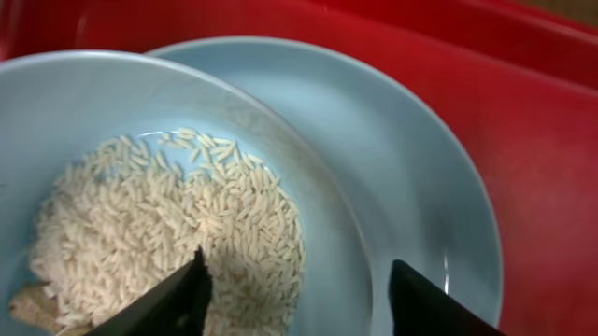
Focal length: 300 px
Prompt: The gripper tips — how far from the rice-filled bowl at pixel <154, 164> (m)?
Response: around 0.063 meters

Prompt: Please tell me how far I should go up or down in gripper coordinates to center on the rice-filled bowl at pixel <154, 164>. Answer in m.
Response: up by 0.026 meters

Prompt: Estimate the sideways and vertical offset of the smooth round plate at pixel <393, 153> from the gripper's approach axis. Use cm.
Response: right by 3.9 centimeters; up by 2.5 centimeters

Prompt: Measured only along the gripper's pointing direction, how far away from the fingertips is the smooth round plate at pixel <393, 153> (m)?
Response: around 0.040 meters

